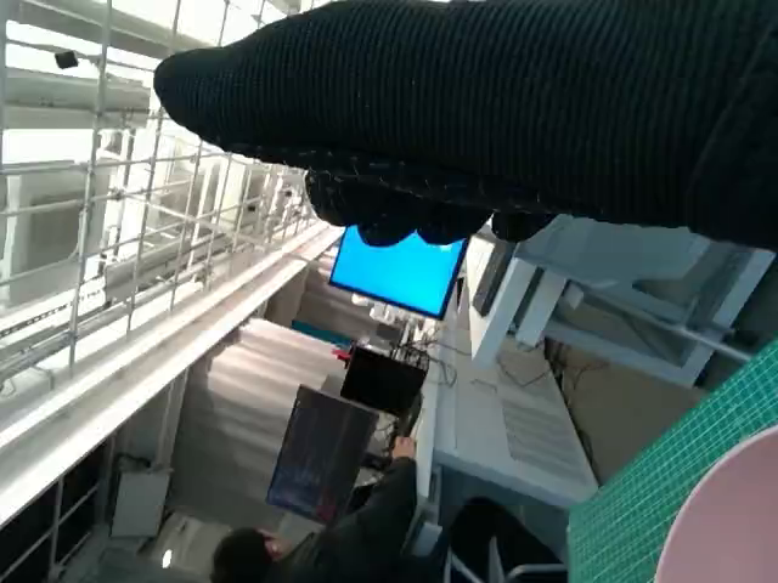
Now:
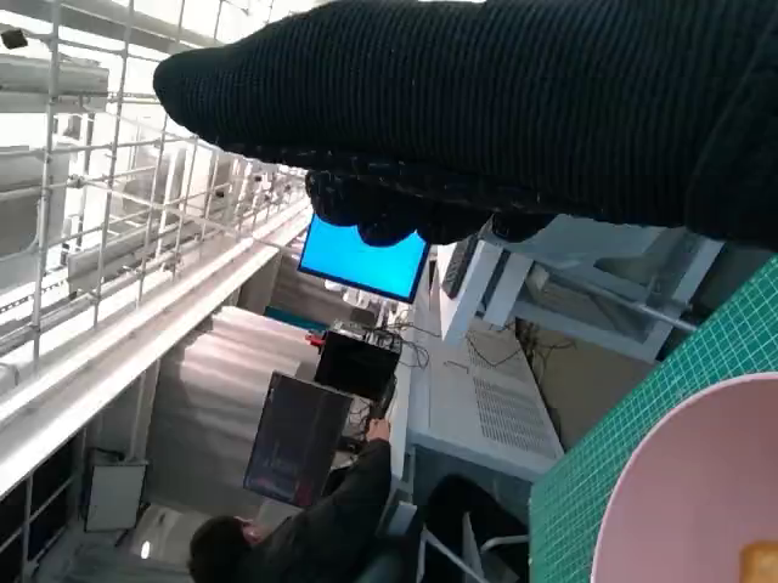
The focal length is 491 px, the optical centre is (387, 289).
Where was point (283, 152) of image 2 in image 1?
on the gripper
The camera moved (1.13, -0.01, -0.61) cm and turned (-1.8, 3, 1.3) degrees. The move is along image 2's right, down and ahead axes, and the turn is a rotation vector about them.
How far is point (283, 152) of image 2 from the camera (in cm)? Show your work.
Match in image 1: it moves with the camera, so can't triangulate
Estimated depth ≈ 8.0 cm
